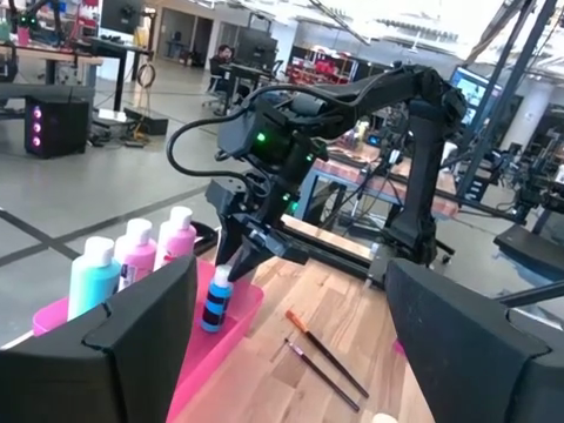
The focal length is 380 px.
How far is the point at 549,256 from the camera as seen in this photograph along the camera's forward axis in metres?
2.355

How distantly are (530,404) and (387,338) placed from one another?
2.109 feet

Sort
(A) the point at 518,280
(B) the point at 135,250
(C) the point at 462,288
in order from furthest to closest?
(A) the point at 518,280, (B) the point at 135,250, (C) the point at 462,288

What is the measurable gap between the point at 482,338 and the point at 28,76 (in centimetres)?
415.4

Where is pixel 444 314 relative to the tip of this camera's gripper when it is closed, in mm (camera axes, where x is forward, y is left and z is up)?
(-30, -30, -1)

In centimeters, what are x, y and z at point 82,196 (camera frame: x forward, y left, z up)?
(273.9, 148.7, 11.0)

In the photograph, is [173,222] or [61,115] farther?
[61,115]

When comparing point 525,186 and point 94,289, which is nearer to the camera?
point 94,289

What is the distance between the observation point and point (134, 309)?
71 mm

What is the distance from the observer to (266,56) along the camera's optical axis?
529.0cm

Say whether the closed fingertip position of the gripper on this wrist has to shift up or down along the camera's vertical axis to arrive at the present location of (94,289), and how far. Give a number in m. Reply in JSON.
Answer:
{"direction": "down", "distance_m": 0.061}

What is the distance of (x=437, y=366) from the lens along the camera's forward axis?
0.083 meters

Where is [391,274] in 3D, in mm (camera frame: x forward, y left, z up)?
(105, -29, -17)

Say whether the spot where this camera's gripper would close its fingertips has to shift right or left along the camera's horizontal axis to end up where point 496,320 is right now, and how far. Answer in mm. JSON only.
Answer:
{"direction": "right", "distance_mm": 36}

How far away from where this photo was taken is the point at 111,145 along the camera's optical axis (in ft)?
12.876

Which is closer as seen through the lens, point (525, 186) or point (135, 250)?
point (135, 250)

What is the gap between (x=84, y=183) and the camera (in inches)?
115.62

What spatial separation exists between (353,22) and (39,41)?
376.8 cm

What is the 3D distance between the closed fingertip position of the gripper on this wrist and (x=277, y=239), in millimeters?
344

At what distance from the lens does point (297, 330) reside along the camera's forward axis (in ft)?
1.998

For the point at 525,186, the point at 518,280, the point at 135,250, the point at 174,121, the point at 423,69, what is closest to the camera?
the point at 135,250

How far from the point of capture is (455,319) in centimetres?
7.7

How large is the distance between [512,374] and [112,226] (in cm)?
266.5

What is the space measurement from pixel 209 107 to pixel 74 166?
8.996ft

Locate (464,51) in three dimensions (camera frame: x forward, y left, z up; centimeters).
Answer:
(491.0, -228.3, 201.2)

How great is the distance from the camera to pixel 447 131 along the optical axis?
2.107ft

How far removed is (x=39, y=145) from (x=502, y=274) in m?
3.979
